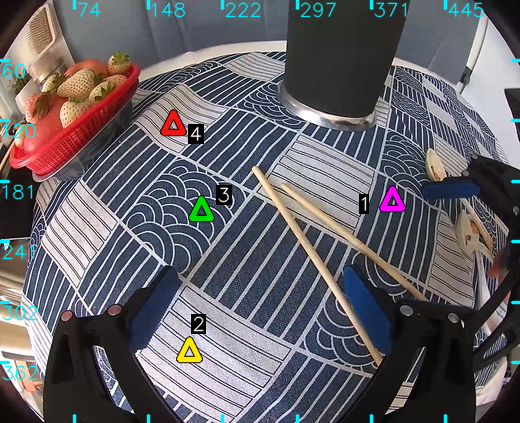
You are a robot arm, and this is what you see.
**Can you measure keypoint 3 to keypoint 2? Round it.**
Straight line: 4 inches.

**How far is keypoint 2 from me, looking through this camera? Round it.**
Roughly 4 inches.

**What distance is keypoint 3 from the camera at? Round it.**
It's 5 inches away.

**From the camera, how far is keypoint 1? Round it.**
That's 5 inches.

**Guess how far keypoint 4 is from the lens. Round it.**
Close to 7 inches.

